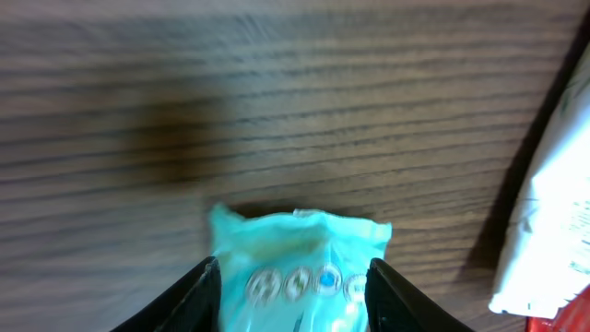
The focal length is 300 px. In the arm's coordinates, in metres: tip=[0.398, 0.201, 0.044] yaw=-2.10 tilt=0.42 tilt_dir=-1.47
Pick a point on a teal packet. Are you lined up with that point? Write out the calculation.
Teal packet: pixel (293, 256)
Going straight down, the gripper lands at: (267, 237)
Offset right in the picture ≈ 0.009 m
Offset up in the picture ≈ -0.005 m
Picture right, in the arm's axes = (cos(yaw), sin(yaw)) = (cos(-2.10), sin(-2.10)) = (-0.505, -0.863)
Picture up, in the arm's axes = (-sin(yaw), cos(yaw)) = (0.863, -0.505)
Move = offset right × picture right + offset up × picture up = 0.009 × (-0.505, -0.863) + (-0.005) × (0.863, -0.505) = (-0.009, -0.005) m
Target = tip + move = (0.398, 0.201) + (-0.009, -0.005) = (0.389, 0.196) m
Length of the move = √((-0.009)² + (-0.005)²) = 0.010 m
Lined up (within 0.02 m)? 0.010 < 0.02, so yes
